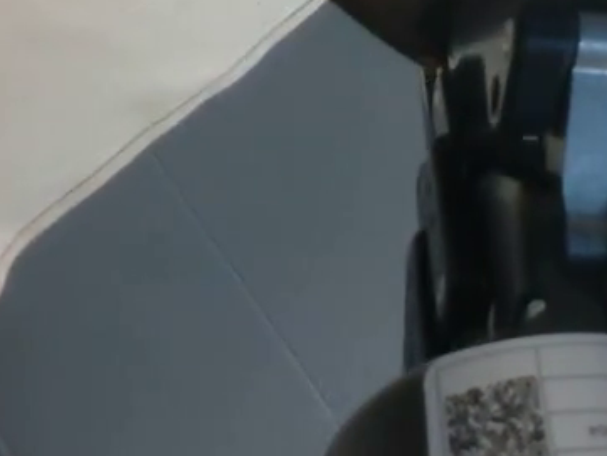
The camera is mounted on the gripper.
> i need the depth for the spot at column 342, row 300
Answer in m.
1.245
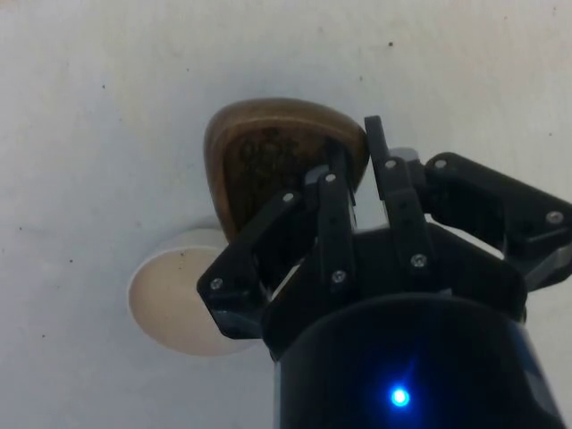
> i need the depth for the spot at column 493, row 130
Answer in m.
0.392
